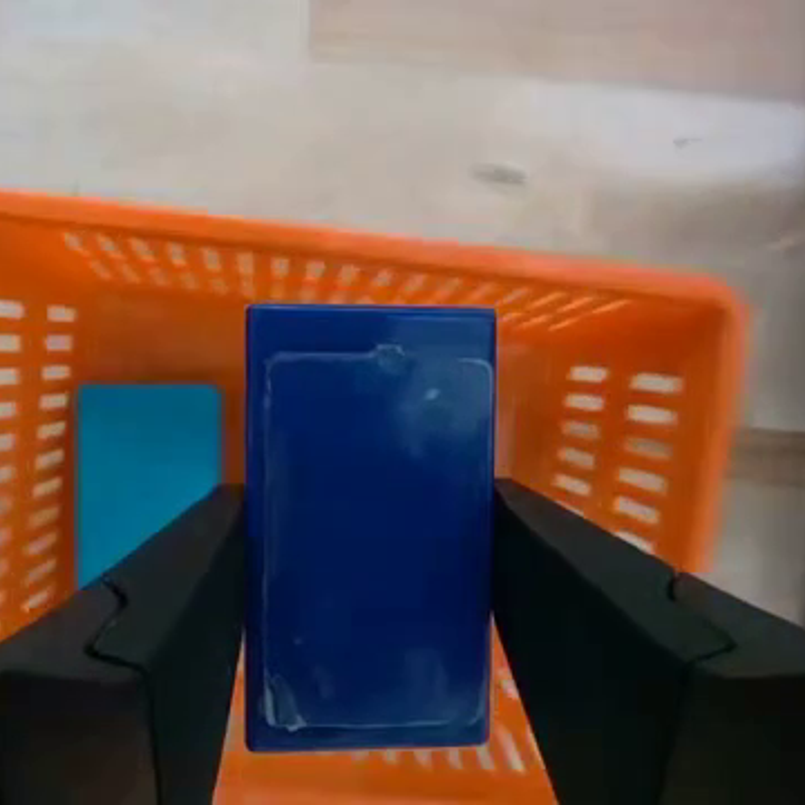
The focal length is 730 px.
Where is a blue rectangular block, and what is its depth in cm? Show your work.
Pixel: (367, 376)
Endpoints: (371, 307), (371, 747)
Apparent size = 747 - 307 = 440 px
True size ≈ 6.0 cm
Distance from the camera = focal length * true size / apparent size = 730 * 6.0 / 440 = 10.0 cm
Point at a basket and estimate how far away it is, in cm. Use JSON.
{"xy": [95, 291], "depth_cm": 18.4}
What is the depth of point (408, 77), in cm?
19.0
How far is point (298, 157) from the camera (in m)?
0.19
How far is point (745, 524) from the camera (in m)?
0.21
